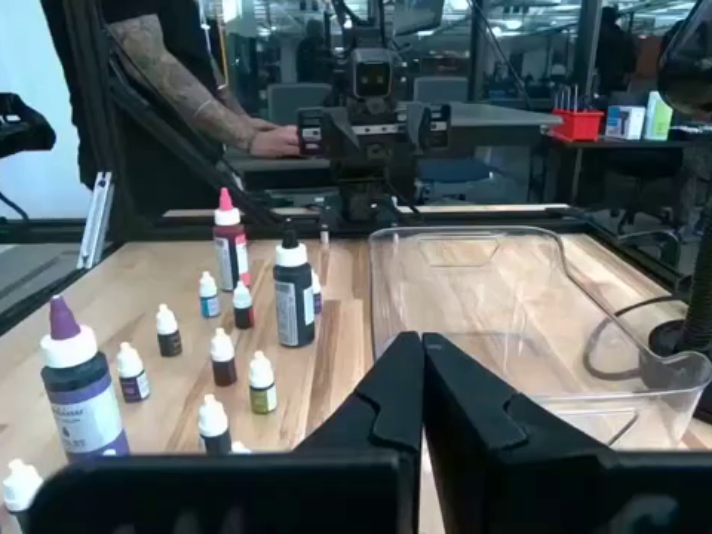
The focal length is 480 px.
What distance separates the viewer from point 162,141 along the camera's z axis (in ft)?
2.574

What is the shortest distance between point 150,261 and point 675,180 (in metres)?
2.785

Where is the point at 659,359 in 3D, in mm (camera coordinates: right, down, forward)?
(251, 77, 382)

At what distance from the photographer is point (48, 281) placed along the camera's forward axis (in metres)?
0.593

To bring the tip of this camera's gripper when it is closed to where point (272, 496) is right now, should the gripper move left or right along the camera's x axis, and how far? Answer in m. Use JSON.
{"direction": "left", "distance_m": 0.022}

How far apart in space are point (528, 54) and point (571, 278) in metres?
2.757

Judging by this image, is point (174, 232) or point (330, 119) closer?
point (330, 119)

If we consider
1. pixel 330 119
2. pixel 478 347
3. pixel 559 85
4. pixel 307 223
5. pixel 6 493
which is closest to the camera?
pixel 6 493

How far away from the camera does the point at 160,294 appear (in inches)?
21.52

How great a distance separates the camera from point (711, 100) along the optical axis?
0.299 m

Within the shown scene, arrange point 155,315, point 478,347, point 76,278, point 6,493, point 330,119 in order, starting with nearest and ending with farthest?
1. point 6,493
2. point 478,347
3. point 155,315
4. point 330,119
5. point 76,278

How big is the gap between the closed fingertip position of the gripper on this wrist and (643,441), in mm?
292

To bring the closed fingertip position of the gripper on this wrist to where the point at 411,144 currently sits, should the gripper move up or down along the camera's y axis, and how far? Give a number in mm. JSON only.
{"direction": "up", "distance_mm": 167}

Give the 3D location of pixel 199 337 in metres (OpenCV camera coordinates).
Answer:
(-0.146, 0.066, 0.457)

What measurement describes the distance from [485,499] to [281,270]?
0.379 m

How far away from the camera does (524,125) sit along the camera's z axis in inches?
51.36

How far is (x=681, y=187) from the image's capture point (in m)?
2.515

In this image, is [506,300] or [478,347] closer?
[478,347]

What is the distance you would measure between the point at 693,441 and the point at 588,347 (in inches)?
4.53

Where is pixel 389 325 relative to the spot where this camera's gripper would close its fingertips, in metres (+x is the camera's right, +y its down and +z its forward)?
(0.017, 0.038, 0.359)

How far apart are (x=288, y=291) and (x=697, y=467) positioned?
1.359 ft

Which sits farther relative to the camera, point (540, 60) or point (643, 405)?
point (540, 60)

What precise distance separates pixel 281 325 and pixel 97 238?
383 mm

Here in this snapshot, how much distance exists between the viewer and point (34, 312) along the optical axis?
0.519m

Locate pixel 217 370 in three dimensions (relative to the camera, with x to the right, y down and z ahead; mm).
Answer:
(-112, 84, 396)

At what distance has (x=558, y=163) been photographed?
98.56 inches

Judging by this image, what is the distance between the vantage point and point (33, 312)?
0.524 m
